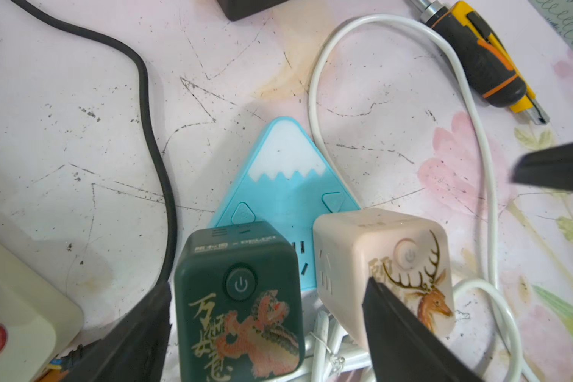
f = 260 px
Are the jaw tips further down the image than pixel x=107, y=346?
no
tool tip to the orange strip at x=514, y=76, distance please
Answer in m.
0.316 m
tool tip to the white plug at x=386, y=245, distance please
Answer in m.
0.067 m
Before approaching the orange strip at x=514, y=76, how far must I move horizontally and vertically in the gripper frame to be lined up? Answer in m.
right: 0.245 m, up: 0.039 m
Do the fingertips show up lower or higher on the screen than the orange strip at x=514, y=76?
lower
